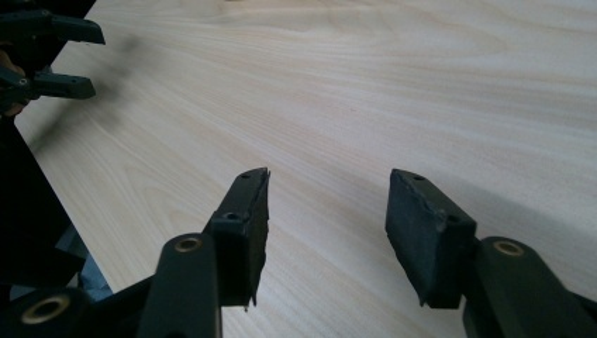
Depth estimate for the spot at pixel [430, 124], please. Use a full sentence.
The spot at pixel [430, 124] lies at roughly 0.150 m from the camera.
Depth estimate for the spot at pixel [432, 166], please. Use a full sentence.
The spot at pixel [432, 166] lies at roughly 0.142 m from the camera.
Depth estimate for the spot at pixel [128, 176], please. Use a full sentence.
The spot at pixel [128, 176] lies at roughly 0.265 m from the camera.
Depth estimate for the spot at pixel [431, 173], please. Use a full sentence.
The spot at pixel [431, 173] lies at roughly 0.141 m from the camera.
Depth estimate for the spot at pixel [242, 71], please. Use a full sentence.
The spot at pixel [242, 71] lies at roughly 0.238 m from the camera.
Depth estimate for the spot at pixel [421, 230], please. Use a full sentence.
The spot at pixel [421, 230] lies at roughly 0.077 m from the camera.
